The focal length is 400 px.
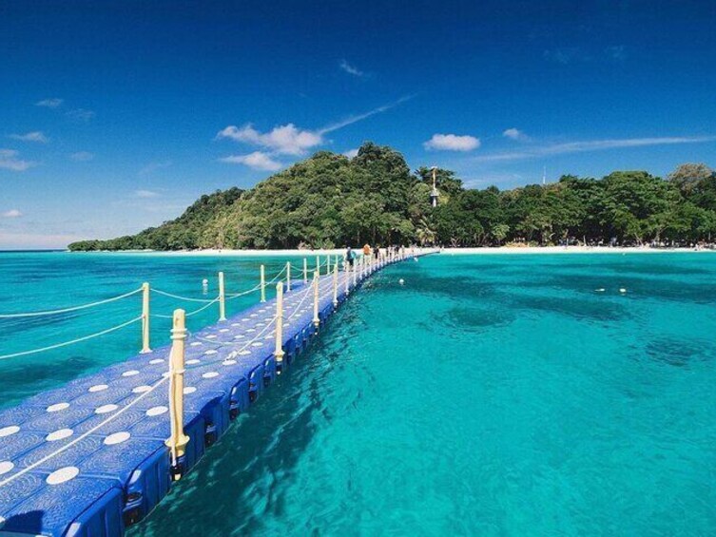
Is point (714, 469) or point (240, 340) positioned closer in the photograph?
point (714, 469)

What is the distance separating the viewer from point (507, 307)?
740 inches

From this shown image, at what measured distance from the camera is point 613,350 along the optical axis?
11.7 metres

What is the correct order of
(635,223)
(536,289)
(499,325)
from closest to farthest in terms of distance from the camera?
(499,325)
(536,289)
(635,223)

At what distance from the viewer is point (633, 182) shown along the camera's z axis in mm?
68320

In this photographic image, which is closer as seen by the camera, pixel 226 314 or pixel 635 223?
pixel 226 314

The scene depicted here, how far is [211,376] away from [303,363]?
13.3 ft

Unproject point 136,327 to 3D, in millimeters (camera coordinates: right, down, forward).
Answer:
(-9373, 2490, 16986)

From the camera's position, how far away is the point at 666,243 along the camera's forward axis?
7365 centimetres

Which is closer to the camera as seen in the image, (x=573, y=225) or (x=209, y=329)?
(x=209, y=329)

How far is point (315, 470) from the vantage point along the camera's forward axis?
583 cm

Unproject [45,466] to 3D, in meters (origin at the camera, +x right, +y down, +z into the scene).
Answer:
(-3.05, 1.93, 3.92)

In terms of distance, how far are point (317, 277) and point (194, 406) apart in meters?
7.89

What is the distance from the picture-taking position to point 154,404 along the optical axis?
17.9ft

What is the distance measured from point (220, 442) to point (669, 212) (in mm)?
84659

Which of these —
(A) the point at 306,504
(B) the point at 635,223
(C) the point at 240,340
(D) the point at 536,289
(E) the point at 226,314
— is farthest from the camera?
(B) the point at 635,223

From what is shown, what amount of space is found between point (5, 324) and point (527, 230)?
71.0m

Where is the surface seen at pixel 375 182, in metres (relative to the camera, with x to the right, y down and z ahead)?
(3.23, -16.32, 76.63)

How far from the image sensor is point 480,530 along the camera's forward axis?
4624mm

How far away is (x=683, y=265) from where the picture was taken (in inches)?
1744

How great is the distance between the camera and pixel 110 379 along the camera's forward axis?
6.52 metres

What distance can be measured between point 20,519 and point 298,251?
2787 inches

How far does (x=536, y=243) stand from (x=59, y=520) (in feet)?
268
